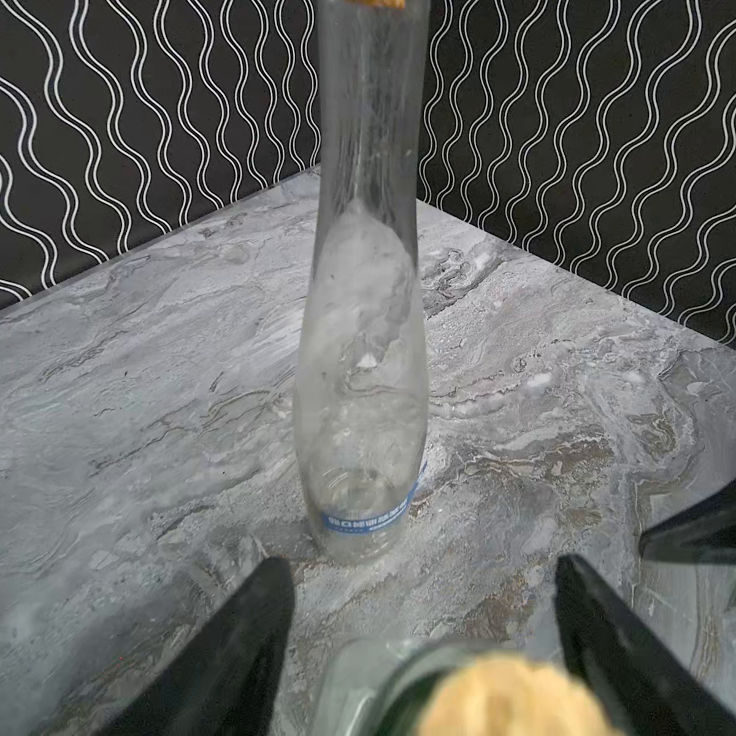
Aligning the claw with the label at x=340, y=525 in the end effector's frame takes 0.051 m to the left and 0.106 m down.
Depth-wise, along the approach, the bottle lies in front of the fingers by 0.087 m.
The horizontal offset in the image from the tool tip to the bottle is 0.029 m to the left.
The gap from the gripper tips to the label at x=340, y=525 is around 0.160 m.
